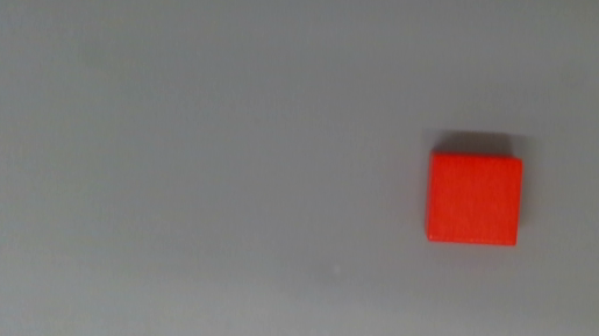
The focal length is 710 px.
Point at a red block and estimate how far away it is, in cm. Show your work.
Location: (473, 188)
Opposite edges: (429, 196), (519, 202)
Span in pixels = sqrt((519 - 429)**2 + (202 - 196)**2) = 90 px
Actual span ~ 4.5 cm
Distance = focal length * actual span / span in pixels = 710 * 4.5 / 90 = 35.5 cm
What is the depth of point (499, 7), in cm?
36.5
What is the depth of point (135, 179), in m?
0.369
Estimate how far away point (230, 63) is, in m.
0.365
